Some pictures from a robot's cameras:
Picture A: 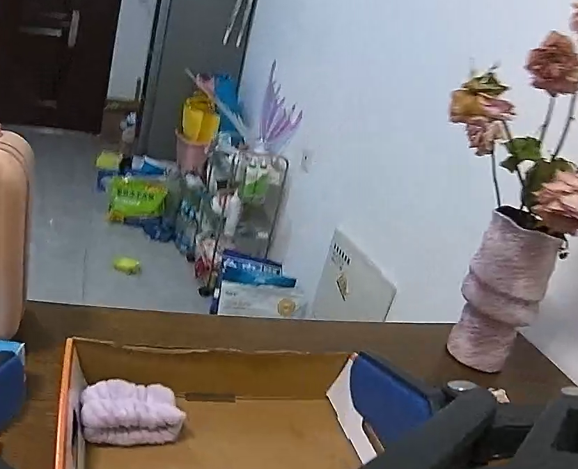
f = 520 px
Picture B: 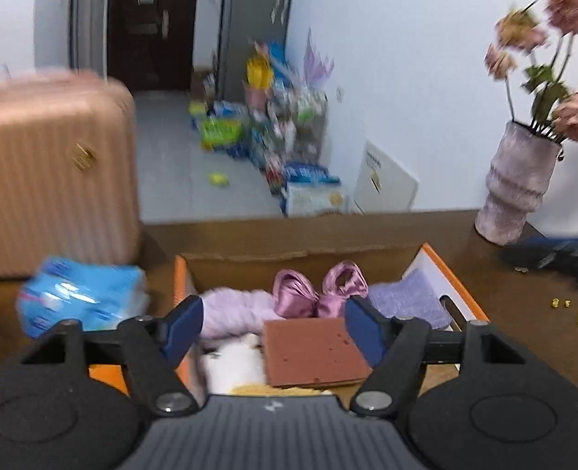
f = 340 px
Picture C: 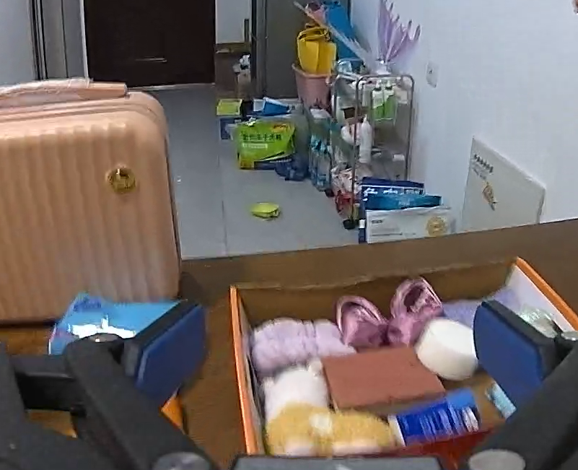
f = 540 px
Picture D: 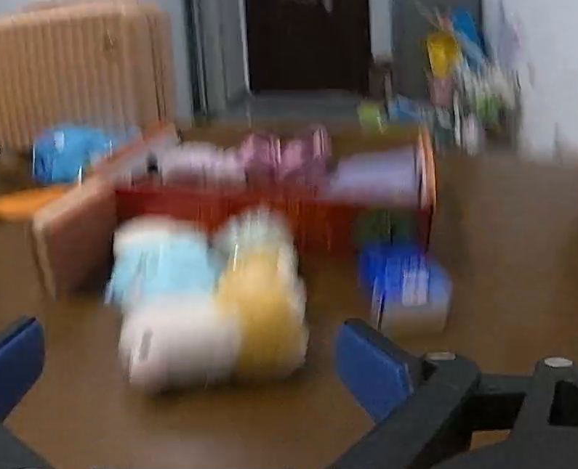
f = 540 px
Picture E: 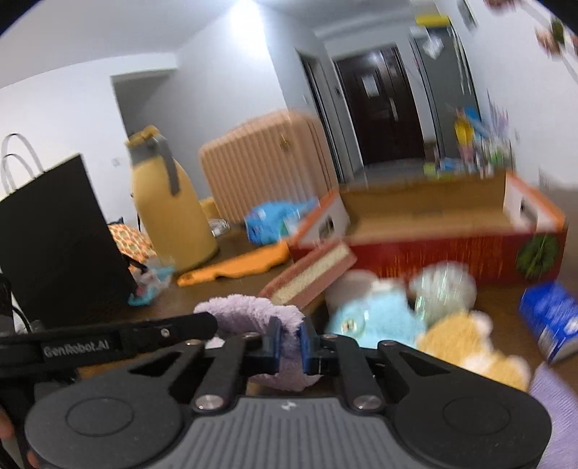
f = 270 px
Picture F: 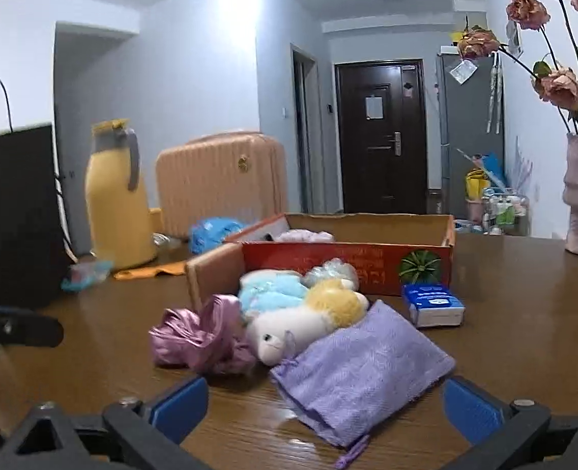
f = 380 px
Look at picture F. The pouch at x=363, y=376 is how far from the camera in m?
around 0.27 meters
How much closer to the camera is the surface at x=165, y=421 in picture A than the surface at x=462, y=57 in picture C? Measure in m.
1.24 meters
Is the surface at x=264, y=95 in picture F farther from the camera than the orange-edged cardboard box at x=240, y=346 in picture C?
yes
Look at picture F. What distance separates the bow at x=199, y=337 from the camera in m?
around 0.34 meters
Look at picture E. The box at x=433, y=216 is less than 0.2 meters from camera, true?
no
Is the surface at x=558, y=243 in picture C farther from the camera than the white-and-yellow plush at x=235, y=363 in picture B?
yes
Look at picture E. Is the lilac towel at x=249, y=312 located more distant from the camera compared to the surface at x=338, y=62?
no
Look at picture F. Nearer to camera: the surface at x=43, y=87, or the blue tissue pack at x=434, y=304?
the blue tissue pack at x=434, y=304
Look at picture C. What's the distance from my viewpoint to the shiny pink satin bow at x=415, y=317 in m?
around 0.53 meters
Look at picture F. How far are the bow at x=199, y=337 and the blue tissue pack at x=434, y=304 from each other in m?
around 0.25 meters
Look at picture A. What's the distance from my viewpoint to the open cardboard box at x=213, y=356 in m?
around 0.55 meters
